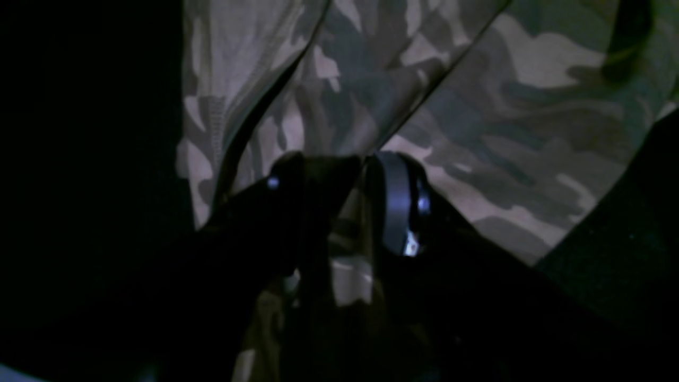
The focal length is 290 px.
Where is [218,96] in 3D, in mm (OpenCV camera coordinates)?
(-62, -48, 142)

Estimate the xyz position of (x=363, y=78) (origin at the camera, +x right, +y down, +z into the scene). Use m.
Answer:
(0.008, -0.053, 0.133)

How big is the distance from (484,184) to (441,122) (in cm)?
3.3

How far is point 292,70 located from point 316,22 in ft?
0.086

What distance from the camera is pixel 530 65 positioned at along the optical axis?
126mm

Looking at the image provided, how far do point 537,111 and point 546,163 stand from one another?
0.077 feet

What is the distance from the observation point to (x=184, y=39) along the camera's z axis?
0.156m

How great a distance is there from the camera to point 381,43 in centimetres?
13.7

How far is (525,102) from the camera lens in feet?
0.417

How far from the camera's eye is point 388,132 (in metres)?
0.129

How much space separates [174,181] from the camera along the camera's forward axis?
0.158 metres

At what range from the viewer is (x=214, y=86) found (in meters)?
0.143

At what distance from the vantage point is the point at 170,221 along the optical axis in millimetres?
156

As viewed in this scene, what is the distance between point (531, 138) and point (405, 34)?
0.242 ft

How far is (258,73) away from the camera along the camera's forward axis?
14.0 cm

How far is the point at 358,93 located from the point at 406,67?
0.082ft

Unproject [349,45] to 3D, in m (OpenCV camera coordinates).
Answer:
(0.002, -0.072, 0.140)

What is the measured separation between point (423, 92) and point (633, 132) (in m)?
0.084
